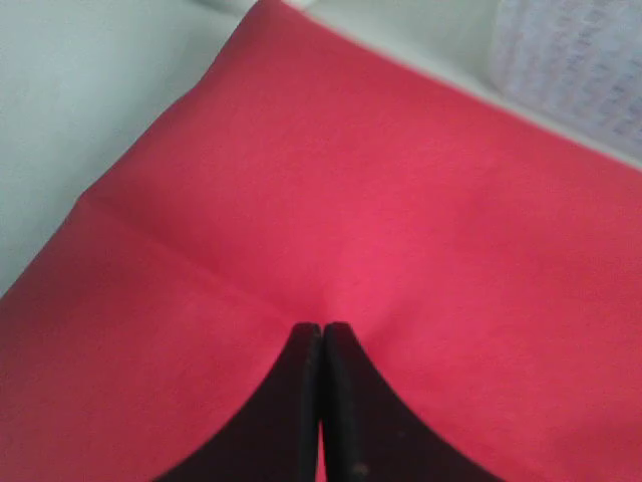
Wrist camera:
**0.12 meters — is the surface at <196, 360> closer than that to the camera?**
no

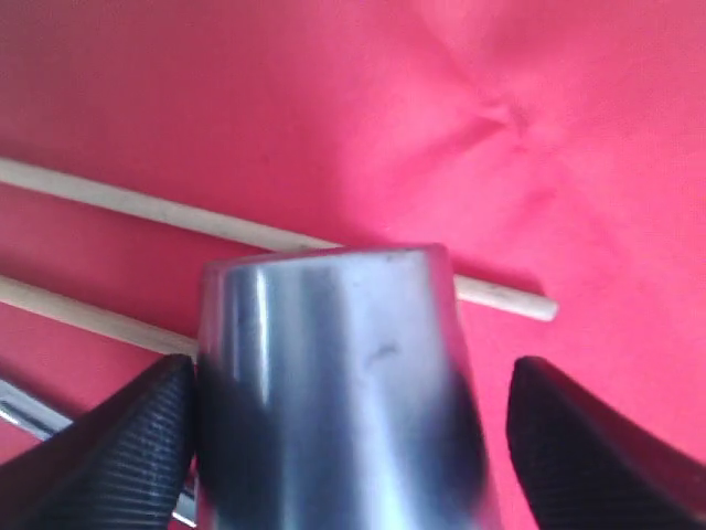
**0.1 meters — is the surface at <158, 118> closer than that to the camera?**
no

